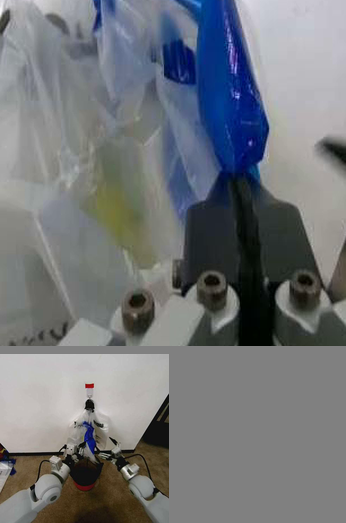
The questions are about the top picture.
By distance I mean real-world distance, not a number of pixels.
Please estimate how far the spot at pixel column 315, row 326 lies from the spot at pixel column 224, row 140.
6.9 cm.
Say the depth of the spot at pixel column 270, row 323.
9.3 cm.
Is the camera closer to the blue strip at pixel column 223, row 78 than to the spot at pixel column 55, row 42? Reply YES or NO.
YES.
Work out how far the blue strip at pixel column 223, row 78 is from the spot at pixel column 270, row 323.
7.5 cm.
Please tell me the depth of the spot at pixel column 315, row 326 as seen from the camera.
8.1 cm.
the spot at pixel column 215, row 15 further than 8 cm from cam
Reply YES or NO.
YES.
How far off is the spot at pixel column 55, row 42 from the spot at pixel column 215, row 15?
16.2 cm.
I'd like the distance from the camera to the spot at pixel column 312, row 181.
52.7 cm.
